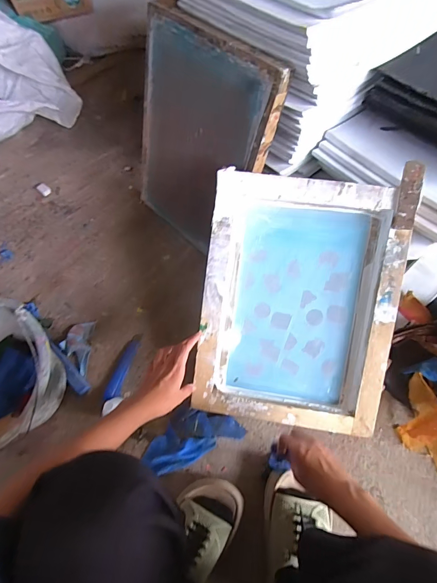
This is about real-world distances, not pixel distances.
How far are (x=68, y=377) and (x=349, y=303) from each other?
0.550 meters

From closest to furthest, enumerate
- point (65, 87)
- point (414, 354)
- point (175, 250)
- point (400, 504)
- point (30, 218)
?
point (400, 504) < point (414, 354) < point (175, 250) < point (30, 218) < point (65, 87)

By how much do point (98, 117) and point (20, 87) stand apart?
25.7 cm

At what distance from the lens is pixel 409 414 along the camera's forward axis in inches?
25.44

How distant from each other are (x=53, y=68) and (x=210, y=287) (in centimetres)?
95.0

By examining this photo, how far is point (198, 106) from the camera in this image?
619 millimetres

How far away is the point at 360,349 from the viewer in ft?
2.013

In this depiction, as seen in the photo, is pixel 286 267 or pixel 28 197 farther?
pixel 28 197

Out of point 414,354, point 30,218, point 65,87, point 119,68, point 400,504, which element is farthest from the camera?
point 119,68

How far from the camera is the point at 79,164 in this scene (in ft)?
3.206

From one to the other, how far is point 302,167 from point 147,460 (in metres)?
0.632

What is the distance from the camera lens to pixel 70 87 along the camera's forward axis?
108.3cm

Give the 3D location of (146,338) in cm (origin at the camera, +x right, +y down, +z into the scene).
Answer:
(-15.0, 9.9, 70.6)

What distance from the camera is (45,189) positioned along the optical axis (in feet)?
3.040

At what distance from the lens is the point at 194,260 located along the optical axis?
77.6 cm

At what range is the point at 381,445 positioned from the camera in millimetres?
618

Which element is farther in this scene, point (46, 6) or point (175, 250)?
point (46, 6)

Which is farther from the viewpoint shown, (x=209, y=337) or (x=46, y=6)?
(x=46, y=6)

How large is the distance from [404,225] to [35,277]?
76.6 cm

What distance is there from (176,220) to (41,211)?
1.241 feet

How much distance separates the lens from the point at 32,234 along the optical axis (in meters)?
0.849

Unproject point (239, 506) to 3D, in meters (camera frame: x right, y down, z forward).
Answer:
(0.033, 0.345, 0.547)

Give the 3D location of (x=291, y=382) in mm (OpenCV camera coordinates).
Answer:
(133, 167, 631)
